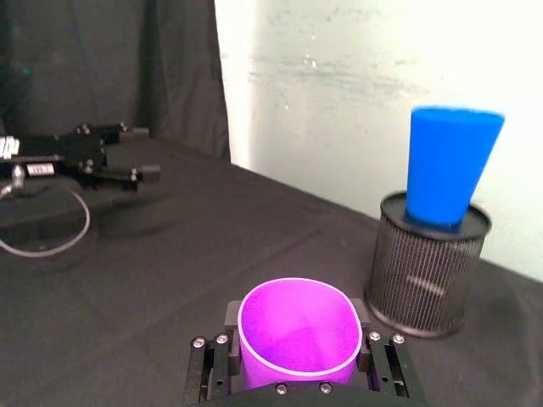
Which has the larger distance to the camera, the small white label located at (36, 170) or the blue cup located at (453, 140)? small white label
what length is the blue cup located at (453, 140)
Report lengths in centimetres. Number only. 9.2
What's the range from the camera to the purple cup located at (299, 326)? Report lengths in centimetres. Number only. 16.4
